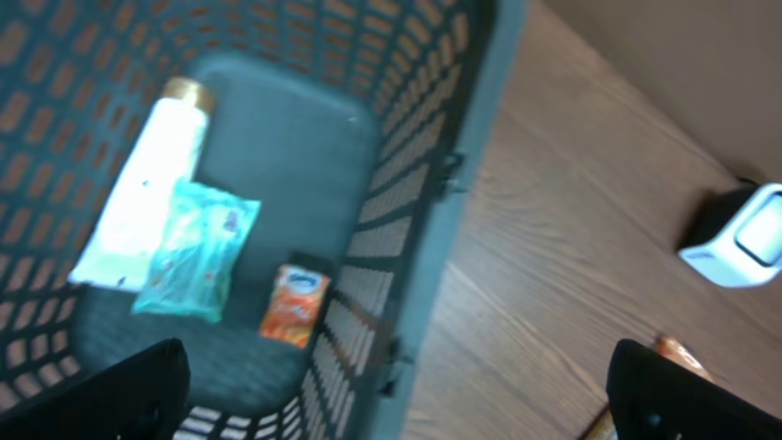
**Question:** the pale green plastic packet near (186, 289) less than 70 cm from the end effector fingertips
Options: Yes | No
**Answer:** Yes

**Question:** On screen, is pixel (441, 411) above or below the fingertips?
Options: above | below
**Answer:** below

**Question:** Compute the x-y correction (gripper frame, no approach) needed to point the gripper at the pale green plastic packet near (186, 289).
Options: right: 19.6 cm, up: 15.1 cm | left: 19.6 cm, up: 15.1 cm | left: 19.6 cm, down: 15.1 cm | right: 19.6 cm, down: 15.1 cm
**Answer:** left: 19.6 cm, down: 15.1 cm

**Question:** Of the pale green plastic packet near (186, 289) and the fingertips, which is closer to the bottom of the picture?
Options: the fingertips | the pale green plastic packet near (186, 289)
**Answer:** the fingertips

